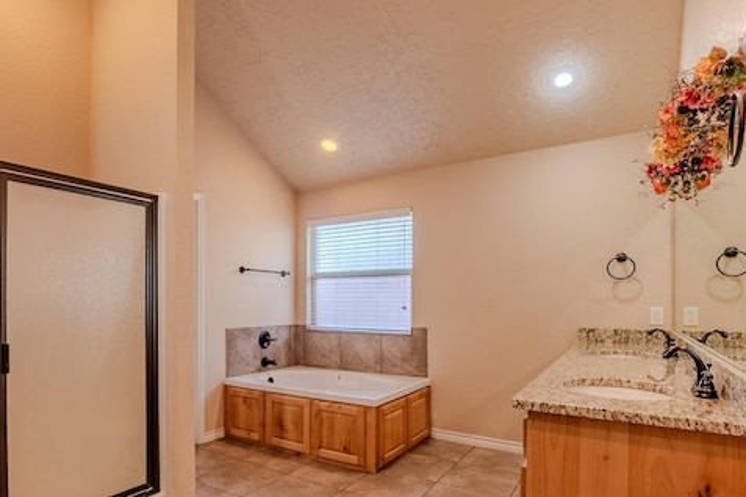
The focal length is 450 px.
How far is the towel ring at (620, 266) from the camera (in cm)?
317.0
